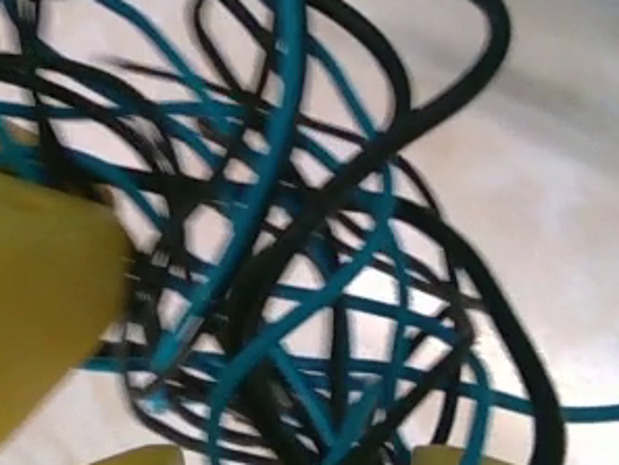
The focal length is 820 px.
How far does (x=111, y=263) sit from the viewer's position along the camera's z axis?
0.319 feet

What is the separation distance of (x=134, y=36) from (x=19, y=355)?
0.511ft

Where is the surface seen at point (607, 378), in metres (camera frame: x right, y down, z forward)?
(0.063, 0.030, 0.176)

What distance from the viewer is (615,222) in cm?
16.7

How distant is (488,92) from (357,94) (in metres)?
0.032

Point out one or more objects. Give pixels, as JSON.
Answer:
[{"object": "cables", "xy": [253, 209]}]

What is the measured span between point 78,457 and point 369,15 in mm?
180

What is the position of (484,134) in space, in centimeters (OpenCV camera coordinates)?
(3.8, -2.1, 17.8)

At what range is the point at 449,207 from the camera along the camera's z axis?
18.6 cm

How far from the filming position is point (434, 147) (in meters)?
0.185

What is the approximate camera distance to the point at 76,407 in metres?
0.273

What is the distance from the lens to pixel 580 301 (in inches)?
6.88

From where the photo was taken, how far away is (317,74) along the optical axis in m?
0.196

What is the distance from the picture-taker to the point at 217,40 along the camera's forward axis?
0.686 feet
